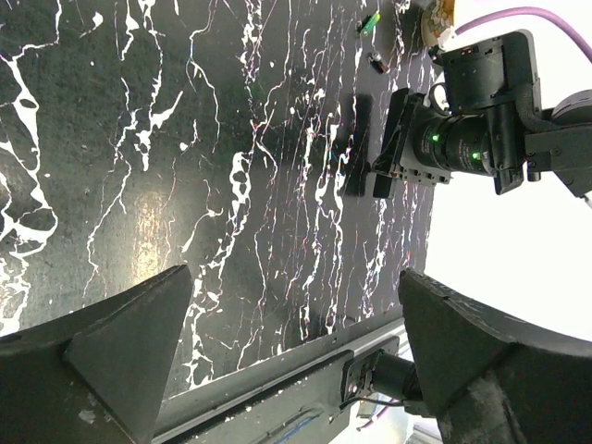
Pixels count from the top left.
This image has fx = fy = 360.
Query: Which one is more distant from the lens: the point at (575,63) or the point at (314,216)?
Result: the point at (575,63)
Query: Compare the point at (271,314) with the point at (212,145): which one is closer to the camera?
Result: the point at (212,145)
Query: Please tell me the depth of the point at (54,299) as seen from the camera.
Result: 8.2 inches
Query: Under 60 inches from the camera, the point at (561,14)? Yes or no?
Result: yes
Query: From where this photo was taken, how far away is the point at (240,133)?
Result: 12.1 inches
